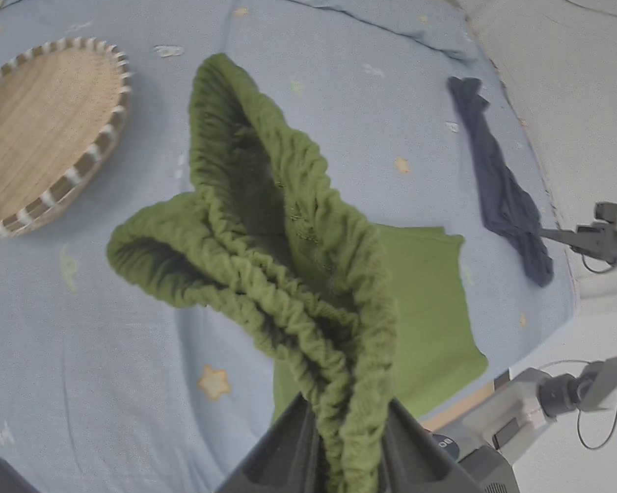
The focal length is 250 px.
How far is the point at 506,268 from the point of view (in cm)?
45.9

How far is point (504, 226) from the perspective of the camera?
45.8 cm

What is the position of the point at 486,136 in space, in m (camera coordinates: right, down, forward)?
(0.435, -0.284, 0.511)

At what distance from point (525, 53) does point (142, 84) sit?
52.33 inches

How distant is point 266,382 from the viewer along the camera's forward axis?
266 mm

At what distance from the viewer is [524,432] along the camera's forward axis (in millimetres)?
310

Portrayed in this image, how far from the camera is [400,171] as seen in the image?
1.365ft

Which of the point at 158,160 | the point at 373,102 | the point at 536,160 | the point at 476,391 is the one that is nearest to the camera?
the point at 158,160

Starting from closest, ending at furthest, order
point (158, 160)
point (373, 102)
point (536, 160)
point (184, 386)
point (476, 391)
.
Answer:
1. point (184, 386)
2. point (158, 160)
3. point (476, 391)
4. point (373, 102)
5. point (536, 160)

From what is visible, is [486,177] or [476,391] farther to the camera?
[486,177]

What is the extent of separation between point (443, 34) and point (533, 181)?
0.567 metres

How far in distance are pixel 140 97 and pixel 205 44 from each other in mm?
155

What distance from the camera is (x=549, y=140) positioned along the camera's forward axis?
2.159ft

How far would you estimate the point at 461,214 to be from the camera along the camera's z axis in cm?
44.4

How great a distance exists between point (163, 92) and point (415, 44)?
2.280 feet

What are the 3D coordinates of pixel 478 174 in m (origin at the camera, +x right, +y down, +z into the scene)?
(0.392, -0.175, 0.503)

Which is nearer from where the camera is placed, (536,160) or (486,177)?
(486,177)

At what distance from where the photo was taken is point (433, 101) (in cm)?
52.1

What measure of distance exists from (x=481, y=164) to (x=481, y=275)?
28.1 centimetres

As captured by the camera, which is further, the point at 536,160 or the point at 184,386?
the point at 536,160

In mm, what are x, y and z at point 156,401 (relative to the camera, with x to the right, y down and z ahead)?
(-167, 160, 225)

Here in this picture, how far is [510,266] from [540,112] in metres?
0.752

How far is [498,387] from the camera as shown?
15.38 inches
